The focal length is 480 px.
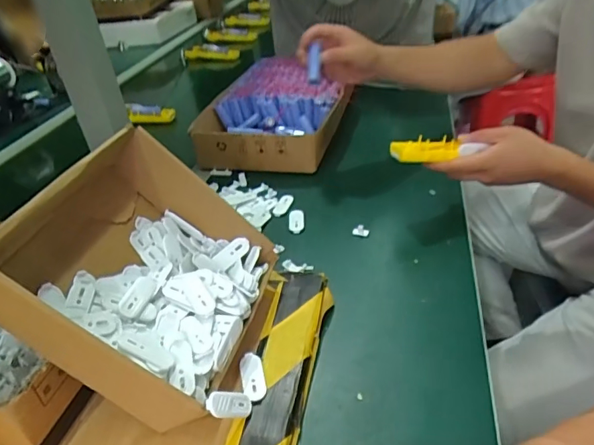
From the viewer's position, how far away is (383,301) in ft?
1.716

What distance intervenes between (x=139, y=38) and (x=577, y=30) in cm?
122.8

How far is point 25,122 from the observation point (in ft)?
3.630

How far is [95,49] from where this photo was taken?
490 mm

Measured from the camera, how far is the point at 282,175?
0.756 metres

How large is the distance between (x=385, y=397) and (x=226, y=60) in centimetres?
115.2

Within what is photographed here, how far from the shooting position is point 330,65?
0.699 meters

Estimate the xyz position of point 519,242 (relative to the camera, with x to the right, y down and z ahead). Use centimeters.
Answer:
(39.9, 3.7, 86.3)

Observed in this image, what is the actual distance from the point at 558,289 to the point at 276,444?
0.643 metres

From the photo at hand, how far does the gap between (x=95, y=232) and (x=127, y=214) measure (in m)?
0.038

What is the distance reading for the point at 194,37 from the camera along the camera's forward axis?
4.895ft

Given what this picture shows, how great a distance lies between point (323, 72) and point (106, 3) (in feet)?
4.108

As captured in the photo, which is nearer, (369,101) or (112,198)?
(112,198)

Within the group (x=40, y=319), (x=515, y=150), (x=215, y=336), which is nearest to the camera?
(x=40, y=319)

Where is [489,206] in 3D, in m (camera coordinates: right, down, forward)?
(0.362, -0.031, 0.904)

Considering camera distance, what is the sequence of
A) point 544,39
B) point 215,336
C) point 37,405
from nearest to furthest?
point 37,405 → point 215,336 → point 544,39

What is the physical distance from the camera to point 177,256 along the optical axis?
483mm

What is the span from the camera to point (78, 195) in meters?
0.446

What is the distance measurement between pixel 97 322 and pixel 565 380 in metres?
0.568

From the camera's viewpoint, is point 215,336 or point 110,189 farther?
point 110,189

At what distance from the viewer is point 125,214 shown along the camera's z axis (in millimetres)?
481

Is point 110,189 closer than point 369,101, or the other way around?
point 110,189

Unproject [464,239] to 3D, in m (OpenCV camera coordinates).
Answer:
(0.208, 0.021, 0.598)
